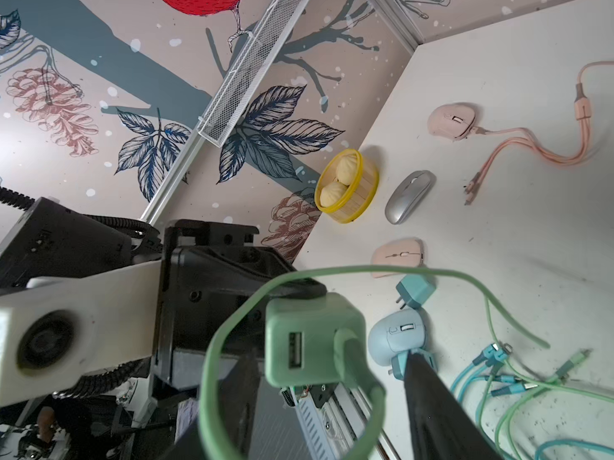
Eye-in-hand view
Distance between end-effector fingertips and the sage-green cube-shaped USB charger?

0.8 inches

